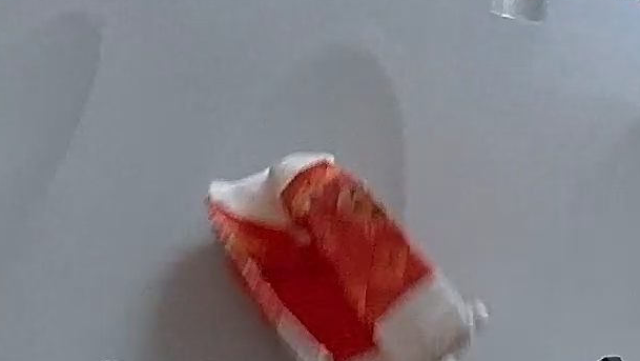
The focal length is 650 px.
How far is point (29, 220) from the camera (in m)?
0.183
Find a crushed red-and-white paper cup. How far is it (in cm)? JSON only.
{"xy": [373, 326], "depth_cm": 15.0}
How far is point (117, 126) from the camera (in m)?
0.205
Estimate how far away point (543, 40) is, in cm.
23.4
